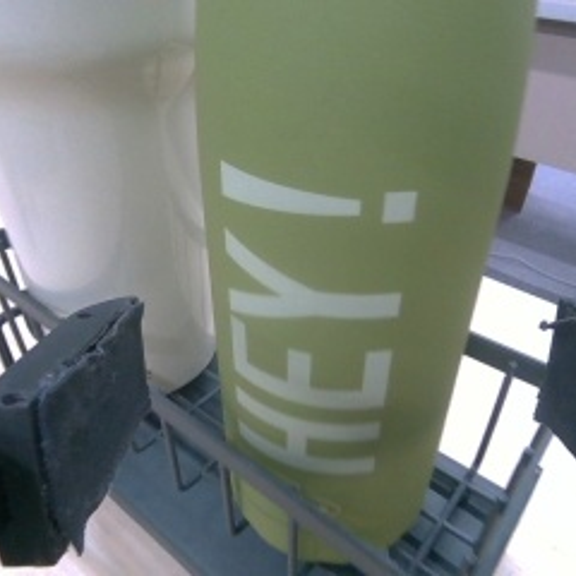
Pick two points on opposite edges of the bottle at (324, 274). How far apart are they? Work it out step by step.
Physical span ≈ 6.0 cm
Endpoints: (212, 274), (481, 274)
Span in the image = 481 − 212 = 269 px
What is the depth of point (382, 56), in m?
0.082
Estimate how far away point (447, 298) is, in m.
0.114
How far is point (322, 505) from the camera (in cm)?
14.6
